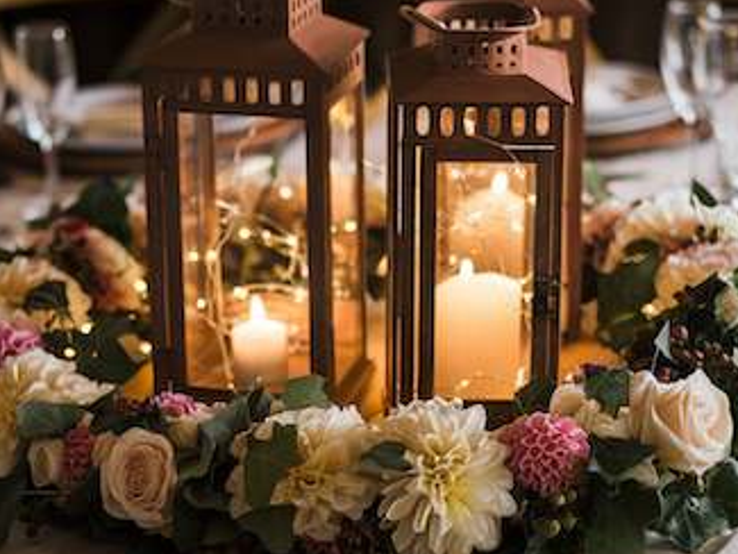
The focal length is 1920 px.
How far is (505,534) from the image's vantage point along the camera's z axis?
134 centimetres

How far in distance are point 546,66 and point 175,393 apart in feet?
1.23

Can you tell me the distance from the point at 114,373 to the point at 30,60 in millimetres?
761

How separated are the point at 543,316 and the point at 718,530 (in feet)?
0.71

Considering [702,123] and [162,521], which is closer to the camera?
[162,521]

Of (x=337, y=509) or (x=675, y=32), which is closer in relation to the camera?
(x=337, y=509)

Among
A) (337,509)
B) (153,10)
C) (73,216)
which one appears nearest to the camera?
(337,509)

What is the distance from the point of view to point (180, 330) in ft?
4.98

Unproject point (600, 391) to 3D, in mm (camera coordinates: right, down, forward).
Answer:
(164, 81, 1364)

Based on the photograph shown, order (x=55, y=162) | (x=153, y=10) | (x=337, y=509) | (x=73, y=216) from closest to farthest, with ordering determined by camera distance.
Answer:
1. (x=337, y=509)
2. (x=73, y=216)
3. (x=55, y=162)
4. (x=153, y=10)

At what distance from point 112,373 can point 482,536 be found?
341 millimetres

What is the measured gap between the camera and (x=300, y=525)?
1.31 metres

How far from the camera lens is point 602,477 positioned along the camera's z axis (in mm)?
1321

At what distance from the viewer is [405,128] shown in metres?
1.41

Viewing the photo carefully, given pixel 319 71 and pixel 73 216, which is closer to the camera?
pixel 319 71

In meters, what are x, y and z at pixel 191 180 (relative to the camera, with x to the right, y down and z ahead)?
(-0.14, -0.08, 1.54)

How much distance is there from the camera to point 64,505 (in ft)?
4.51

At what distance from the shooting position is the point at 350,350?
1653mm

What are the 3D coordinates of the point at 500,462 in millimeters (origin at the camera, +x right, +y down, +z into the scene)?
(90, 126, 1306)

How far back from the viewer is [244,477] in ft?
4.30

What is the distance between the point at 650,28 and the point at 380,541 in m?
2.64

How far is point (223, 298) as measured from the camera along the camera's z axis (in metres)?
1.59

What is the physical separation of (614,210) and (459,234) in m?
0.35
